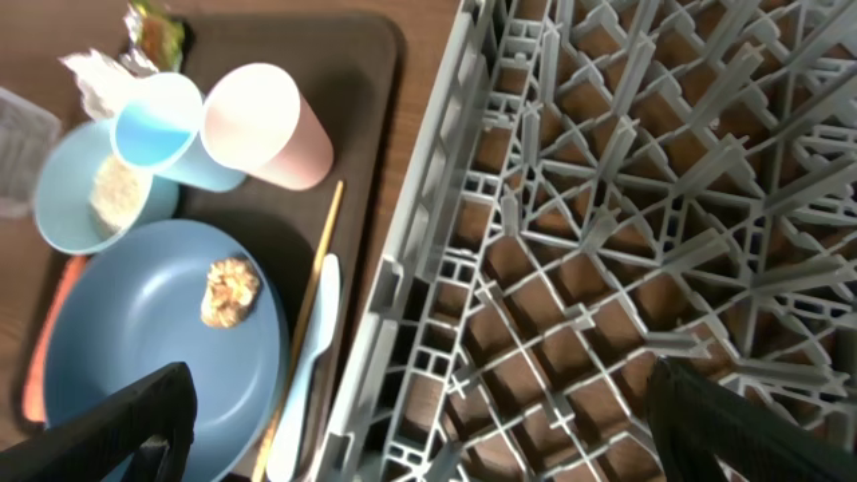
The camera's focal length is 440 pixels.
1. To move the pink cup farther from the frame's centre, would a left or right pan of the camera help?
right
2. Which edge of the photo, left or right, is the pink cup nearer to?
left
